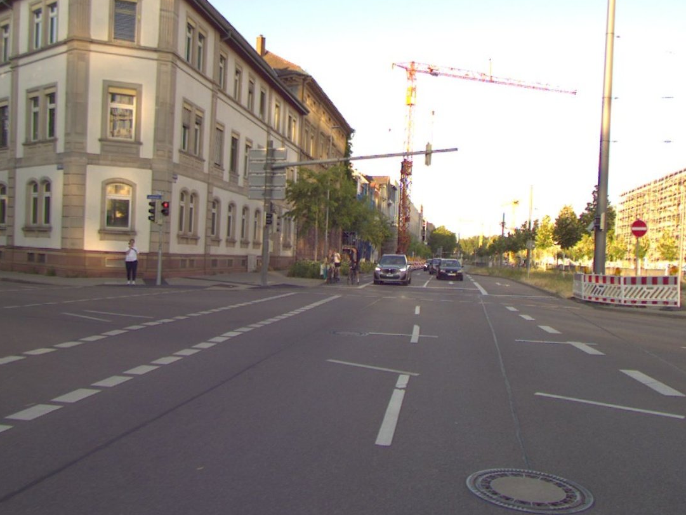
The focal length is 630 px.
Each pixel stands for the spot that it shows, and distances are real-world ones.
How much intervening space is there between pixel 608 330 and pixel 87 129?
2072cm

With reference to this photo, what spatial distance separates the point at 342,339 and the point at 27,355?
487cm

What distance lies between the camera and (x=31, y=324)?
10.7m

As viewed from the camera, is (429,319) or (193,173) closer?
(429,319)

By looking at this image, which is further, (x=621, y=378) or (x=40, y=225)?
(x=40, y=225)

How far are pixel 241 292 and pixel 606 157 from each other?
1389 centimetres

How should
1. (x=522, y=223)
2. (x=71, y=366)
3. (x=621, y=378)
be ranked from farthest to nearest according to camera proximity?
(x=522, y=223) > (x=621, y=378) > (x=71, y=366)

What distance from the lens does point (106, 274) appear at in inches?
1002

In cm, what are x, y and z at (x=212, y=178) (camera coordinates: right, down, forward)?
(-653, -378, 3120)

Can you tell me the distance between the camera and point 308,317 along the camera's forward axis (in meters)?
14.2

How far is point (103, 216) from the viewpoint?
25443mm

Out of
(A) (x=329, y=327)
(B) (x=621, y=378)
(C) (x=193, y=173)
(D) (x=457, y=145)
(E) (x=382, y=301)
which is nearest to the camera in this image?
(B) (x=621, y=378)

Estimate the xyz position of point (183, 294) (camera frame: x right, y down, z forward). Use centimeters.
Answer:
(-496, 112, 1929)

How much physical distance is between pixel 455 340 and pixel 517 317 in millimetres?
5476

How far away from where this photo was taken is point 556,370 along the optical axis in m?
8.41

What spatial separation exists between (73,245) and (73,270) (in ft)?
3.27

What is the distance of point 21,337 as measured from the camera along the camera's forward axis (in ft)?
30.5

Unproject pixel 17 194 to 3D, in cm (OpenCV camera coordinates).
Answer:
(-1466, -272, 2751)

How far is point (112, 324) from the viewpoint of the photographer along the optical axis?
11.2 m

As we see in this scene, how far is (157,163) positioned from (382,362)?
2006 cm

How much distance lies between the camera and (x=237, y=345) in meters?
9.57

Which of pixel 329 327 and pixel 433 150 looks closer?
pixel 329 327

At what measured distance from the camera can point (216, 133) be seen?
106 ft
